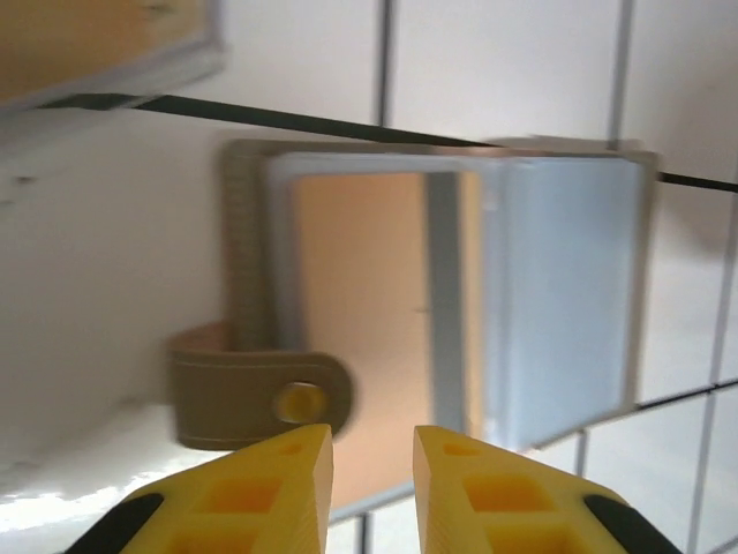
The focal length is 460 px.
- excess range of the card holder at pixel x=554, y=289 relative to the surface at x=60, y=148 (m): 0.062
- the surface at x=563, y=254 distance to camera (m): 0.152
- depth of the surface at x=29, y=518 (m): 0.095
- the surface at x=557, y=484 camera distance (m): 0.067
